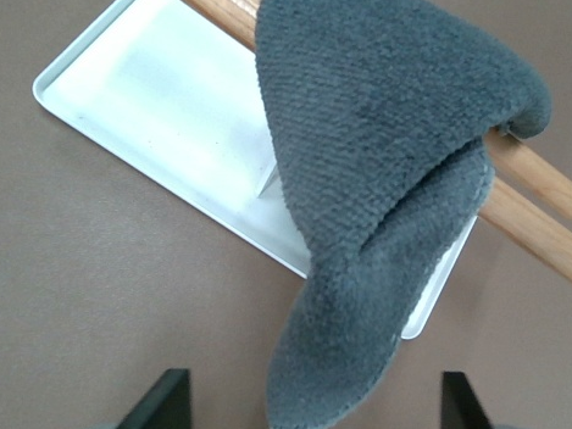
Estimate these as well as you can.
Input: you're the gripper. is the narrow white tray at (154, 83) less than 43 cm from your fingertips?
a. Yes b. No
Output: a
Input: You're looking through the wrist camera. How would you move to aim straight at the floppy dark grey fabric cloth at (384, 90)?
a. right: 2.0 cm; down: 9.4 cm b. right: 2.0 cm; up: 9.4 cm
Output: b
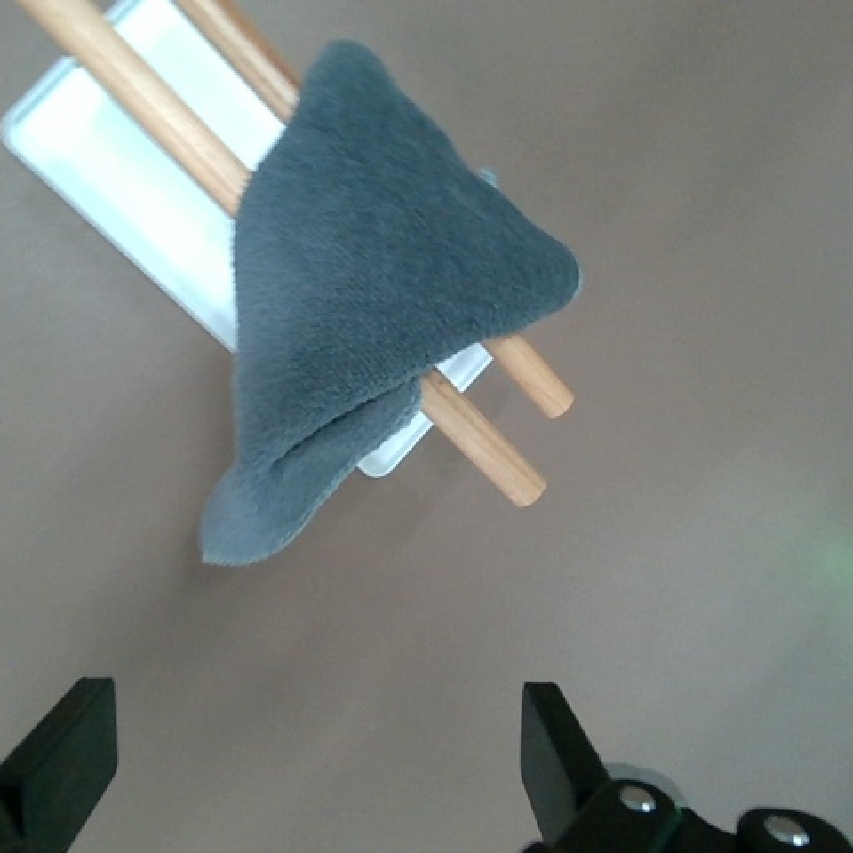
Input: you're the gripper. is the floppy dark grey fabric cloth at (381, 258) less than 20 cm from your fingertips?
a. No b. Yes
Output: b
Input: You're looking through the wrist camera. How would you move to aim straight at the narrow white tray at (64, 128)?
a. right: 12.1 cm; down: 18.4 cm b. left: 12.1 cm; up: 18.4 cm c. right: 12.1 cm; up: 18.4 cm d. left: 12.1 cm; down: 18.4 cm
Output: b
